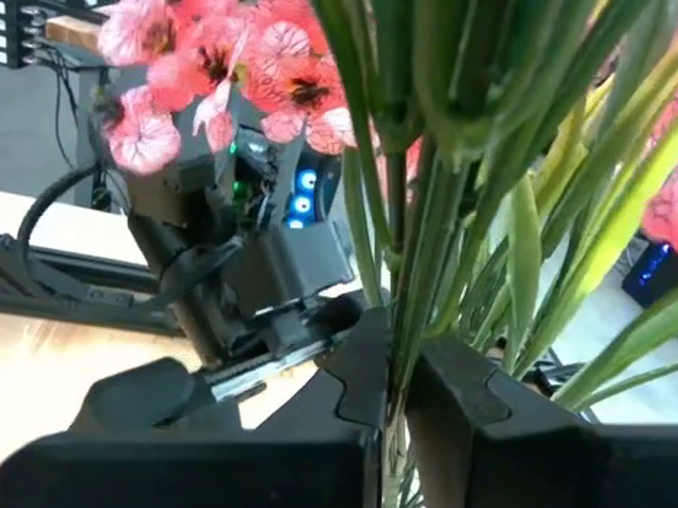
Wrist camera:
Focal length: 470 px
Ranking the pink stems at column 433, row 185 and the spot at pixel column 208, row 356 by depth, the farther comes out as the spot at pixel column 208, row 356.
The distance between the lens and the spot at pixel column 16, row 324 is 39.3 centimetres.
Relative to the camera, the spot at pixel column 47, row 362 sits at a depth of 37.1 centimetres.
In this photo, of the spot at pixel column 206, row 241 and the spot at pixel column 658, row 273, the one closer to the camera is the spot at pixel column 206, row 241.
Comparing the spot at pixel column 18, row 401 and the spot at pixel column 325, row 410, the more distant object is the spot at pixel column 18, row 401.
